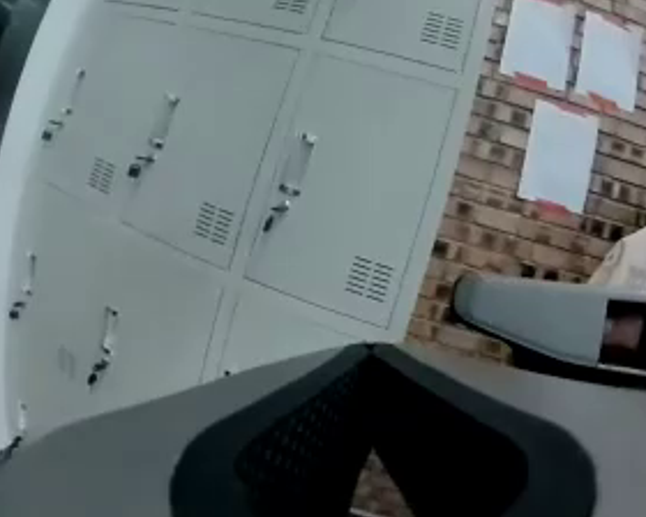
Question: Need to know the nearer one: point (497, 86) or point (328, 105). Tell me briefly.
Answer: Closer: point (328, 105)

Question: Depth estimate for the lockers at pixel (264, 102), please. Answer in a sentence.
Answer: It's 578 millimeters away.

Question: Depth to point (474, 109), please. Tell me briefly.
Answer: Somewhere near 878 millimeters.

